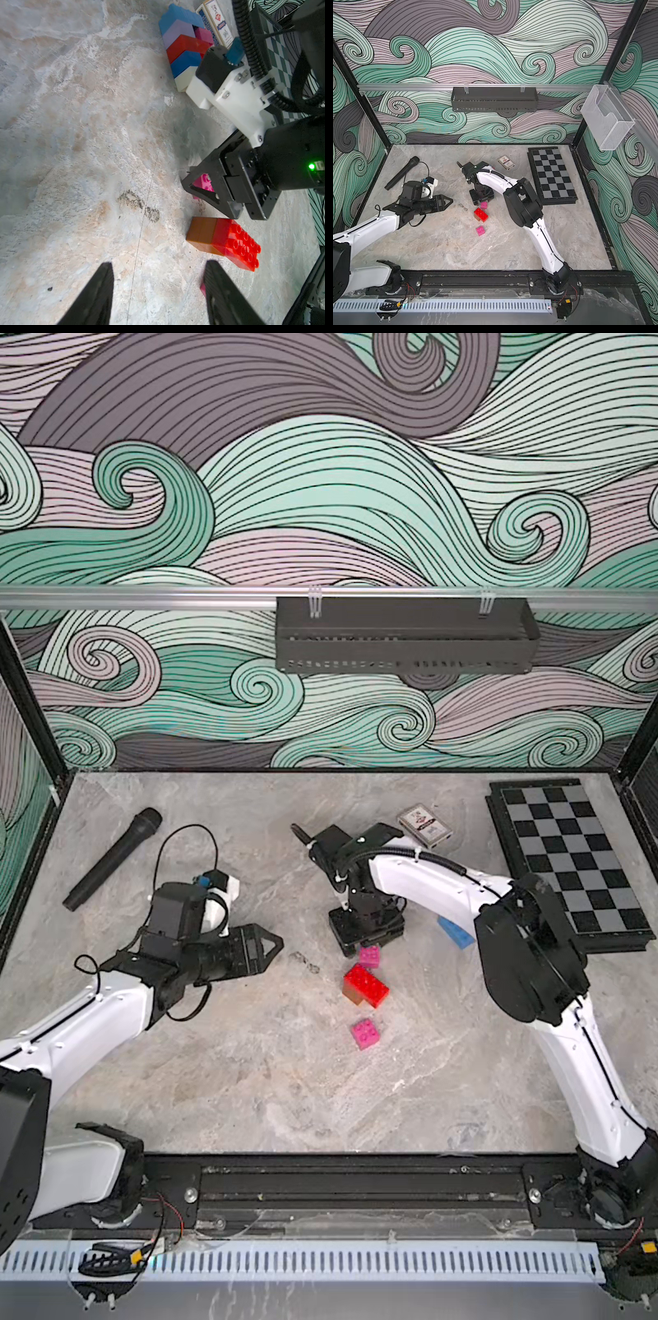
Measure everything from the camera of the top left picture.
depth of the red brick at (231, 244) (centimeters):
19
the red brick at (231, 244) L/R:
right
